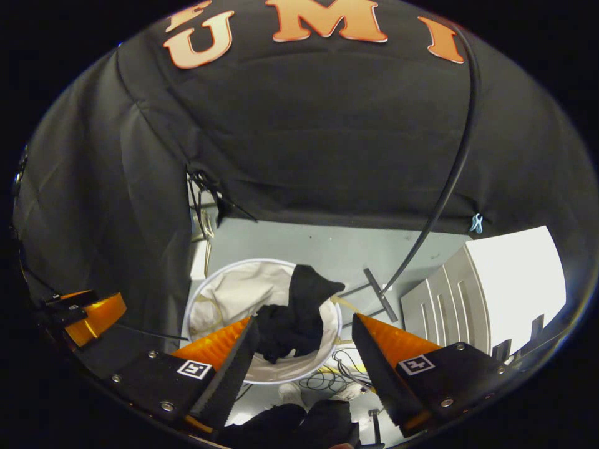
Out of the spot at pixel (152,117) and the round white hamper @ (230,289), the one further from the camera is the spot at pixel (152,117).
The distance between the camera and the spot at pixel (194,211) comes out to 119.4cm.
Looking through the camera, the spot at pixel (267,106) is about 64.9cm away.
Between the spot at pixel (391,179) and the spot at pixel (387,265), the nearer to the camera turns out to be the spot at pixel (391,179).
